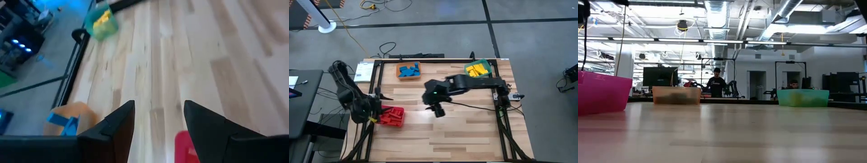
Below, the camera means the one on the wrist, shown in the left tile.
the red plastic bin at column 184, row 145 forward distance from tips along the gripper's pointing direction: 11 centimetres.
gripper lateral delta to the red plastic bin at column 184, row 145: Right 6 centimetres.
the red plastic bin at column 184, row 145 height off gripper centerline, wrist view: Down 14 centimetres.
